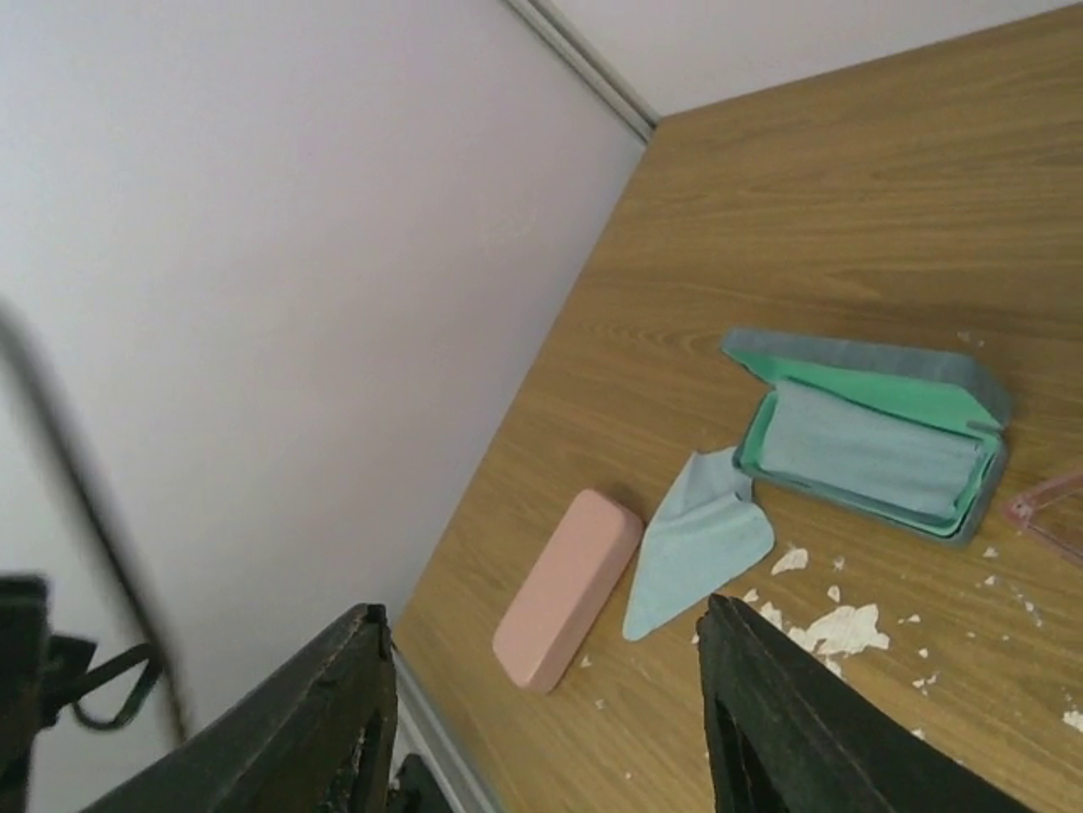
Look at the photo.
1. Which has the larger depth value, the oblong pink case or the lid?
oblong pink case
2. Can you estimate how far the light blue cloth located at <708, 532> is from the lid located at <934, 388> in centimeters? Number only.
19.2
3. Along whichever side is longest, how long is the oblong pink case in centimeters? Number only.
16.4
